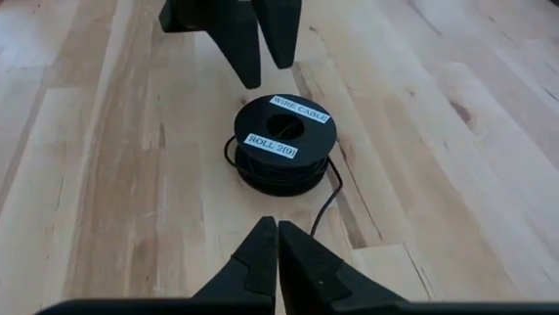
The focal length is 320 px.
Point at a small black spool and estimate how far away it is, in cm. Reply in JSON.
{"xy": [286, 131], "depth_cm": 21.3}
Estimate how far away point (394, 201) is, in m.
0.216
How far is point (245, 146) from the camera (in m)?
0.196
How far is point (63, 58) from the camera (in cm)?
30.5
